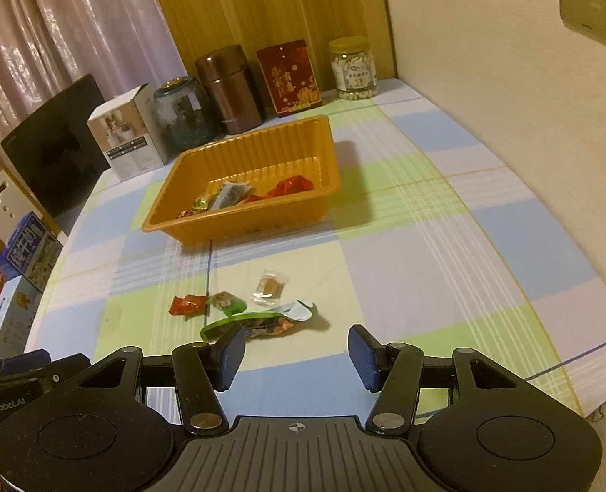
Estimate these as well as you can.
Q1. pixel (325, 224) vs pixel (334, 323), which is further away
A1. pixel (325, 224)

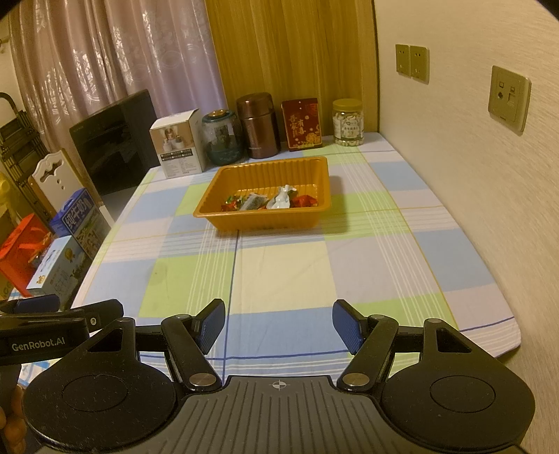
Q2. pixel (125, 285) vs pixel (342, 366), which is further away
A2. pixel (125, 285)

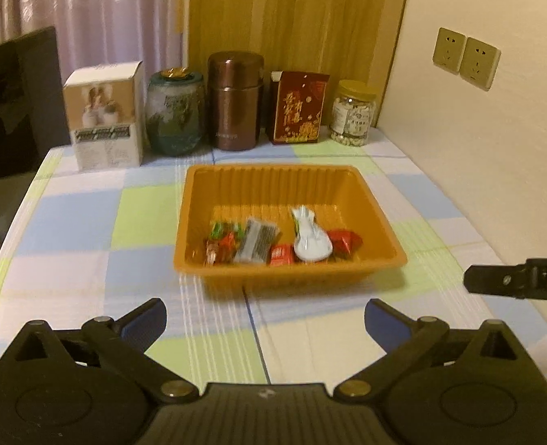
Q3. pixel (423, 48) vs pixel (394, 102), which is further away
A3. pixel (394, 102)

